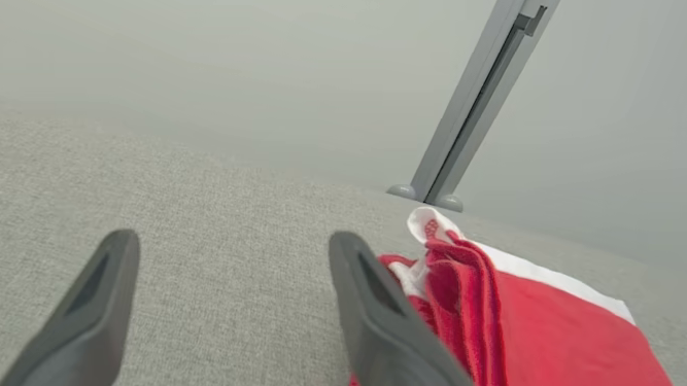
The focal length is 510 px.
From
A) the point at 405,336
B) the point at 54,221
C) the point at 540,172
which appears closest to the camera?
the point at 405,336

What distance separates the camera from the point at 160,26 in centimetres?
61.7

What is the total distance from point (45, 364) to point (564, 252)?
0.424 metres

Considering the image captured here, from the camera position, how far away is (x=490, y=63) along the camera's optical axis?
0.670m

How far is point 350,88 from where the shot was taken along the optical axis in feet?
2.193

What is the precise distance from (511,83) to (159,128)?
0.465 meters

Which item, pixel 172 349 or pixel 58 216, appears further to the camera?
pixel 58 216

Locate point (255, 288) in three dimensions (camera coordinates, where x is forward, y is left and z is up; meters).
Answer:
(0.260, 0.045, -0.050)

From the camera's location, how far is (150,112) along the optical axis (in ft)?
2.204

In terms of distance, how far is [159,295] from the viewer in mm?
233

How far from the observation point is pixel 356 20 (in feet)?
2.067

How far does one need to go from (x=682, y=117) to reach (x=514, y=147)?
20.0 cm

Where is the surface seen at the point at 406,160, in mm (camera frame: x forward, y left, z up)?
(723, -84, 45)

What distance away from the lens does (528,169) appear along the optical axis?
0.742 metres

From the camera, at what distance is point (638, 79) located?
2.244ft

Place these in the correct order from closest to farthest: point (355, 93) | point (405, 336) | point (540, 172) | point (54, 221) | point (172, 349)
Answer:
1. point (405, 336)
2. point (172, 349)
3. point (54, 221)
4. point (355, 93)
5. point (540, 172)

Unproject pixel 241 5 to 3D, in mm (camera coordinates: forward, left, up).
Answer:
(613, 124, 230)

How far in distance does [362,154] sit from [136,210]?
45.7 centimetres

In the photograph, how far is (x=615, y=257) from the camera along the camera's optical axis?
0.455 metres

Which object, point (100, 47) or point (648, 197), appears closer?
point (100, 47)

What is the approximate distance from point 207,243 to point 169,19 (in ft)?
1.443

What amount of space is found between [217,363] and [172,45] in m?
0.523
